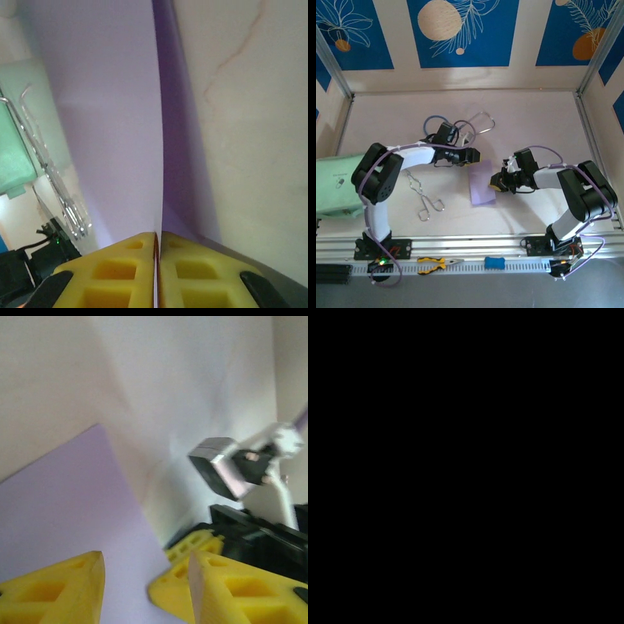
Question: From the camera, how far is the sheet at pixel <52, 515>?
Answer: approx. 12.8 centimetres

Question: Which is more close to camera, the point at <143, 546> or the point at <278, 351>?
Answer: the point at <143, 546>

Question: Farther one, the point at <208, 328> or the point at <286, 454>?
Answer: the point at <208, 328>

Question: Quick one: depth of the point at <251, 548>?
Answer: approx. 17.2 centimetres

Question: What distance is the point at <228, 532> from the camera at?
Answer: approx. 18.6 centimetres

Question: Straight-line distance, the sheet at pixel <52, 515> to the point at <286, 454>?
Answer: approx. 14.7 centimetres

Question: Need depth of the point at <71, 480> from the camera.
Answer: approx. 13.5 centimetres

